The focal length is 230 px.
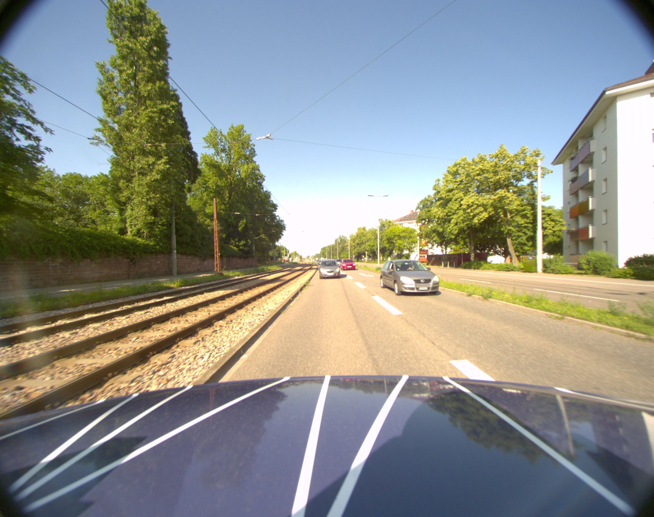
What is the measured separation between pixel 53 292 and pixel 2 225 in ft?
11.9

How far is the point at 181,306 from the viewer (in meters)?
8.39

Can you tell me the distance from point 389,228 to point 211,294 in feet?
196

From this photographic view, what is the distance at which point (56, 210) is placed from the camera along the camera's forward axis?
45119 mm

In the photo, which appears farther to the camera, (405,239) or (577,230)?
(405,239)

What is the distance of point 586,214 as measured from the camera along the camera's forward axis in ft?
74.4

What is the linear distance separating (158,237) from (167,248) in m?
1.47

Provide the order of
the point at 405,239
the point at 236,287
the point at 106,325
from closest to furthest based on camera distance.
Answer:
the point at 106,325 < the point at 236,287 < the point at 405,239

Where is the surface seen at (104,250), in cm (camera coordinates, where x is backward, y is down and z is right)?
(-1504, -70, -1463)

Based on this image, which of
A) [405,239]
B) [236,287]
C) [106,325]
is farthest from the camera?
[405,239]

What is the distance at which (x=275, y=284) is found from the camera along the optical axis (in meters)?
16.0

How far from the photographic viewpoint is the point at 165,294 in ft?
38.0

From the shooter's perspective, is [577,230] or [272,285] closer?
[272,285]

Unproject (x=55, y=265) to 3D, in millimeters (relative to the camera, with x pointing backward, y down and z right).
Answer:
(-12552, 233, -14923)

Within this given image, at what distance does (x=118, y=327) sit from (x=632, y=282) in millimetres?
24404

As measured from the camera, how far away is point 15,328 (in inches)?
239

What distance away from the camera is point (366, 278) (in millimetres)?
19742

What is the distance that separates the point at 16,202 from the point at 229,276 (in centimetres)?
1573

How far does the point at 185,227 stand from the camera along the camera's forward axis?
22443 millimetres

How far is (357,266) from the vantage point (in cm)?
4042

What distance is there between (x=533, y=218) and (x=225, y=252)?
114ft

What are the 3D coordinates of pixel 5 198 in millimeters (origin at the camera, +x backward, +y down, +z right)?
(-17156, -4642, -24129)

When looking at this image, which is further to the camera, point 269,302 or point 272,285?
point 272,285
